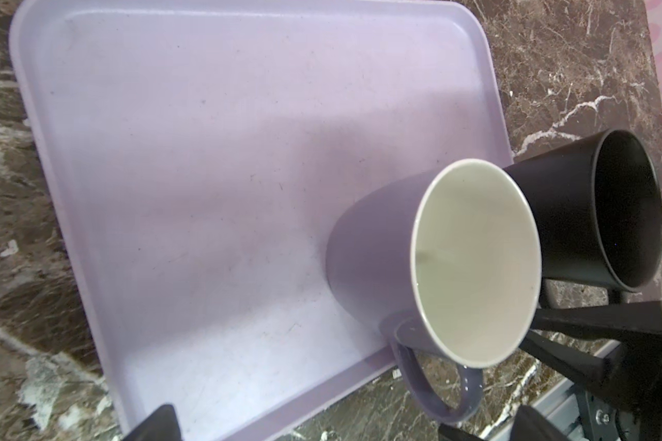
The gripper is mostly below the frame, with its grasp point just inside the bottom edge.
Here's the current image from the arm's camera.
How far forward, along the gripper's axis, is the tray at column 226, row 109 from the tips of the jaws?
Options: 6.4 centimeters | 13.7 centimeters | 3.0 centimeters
13.7 centimeters
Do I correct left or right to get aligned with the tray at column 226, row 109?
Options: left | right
left
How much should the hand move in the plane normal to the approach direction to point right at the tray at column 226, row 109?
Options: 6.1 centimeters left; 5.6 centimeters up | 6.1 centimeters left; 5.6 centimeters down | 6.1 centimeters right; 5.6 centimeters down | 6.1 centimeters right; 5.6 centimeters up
6.1 centimeters left; 5.6 centimeters up
